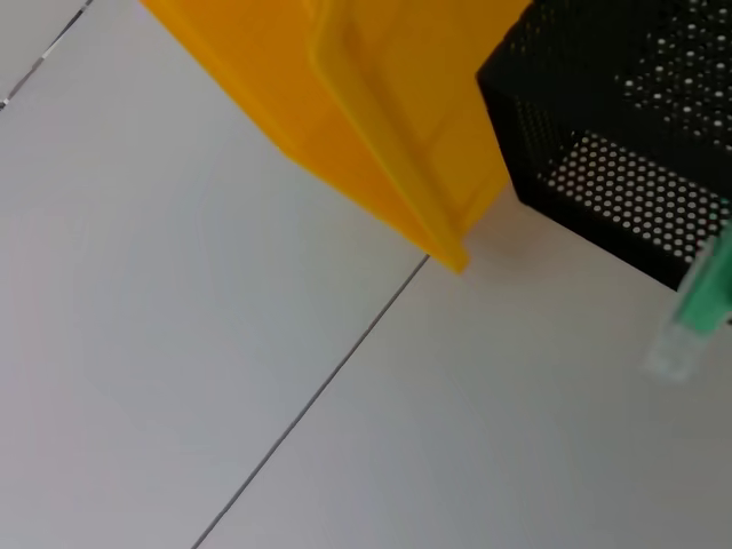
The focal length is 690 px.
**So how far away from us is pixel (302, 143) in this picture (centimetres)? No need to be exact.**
41 cm

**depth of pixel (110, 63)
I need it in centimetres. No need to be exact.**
58 cm

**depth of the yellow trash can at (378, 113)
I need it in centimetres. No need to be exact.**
23 cm

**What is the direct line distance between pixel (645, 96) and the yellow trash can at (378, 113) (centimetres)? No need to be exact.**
11 cm

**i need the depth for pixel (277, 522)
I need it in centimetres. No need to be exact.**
39 cm

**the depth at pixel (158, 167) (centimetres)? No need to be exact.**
52 cm

